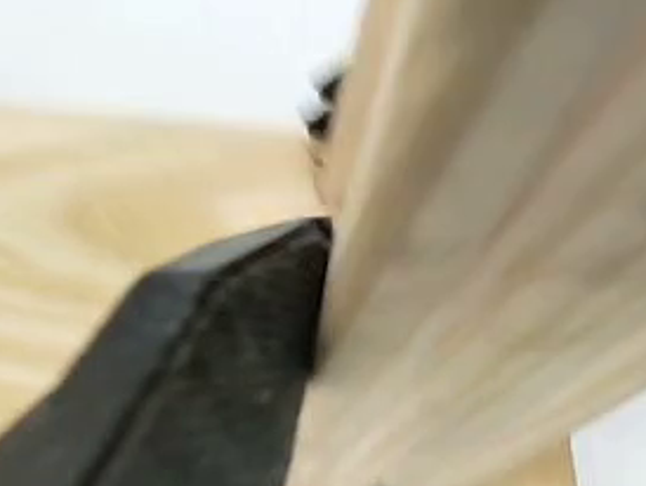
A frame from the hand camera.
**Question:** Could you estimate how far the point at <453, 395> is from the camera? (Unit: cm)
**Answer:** about 9.1 cm

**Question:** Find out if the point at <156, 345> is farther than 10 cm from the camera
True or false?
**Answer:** false

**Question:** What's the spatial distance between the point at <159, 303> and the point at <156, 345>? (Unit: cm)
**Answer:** about 0.6 cm

